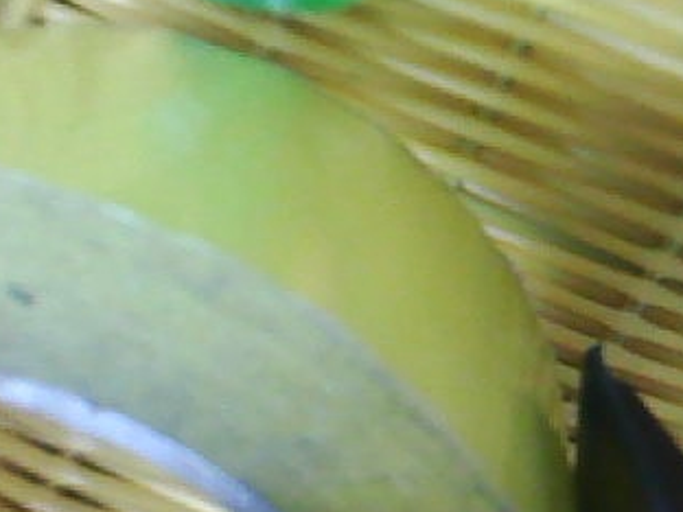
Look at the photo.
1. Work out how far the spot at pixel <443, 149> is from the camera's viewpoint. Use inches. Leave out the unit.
6.4
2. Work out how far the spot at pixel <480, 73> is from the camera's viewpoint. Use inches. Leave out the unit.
6.3
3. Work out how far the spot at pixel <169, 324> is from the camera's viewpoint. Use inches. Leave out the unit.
3.1
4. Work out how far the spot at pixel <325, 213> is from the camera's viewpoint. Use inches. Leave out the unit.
3.5
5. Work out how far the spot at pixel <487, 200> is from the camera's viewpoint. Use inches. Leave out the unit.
6.5
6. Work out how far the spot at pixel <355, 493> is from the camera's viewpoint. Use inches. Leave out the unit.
3.1
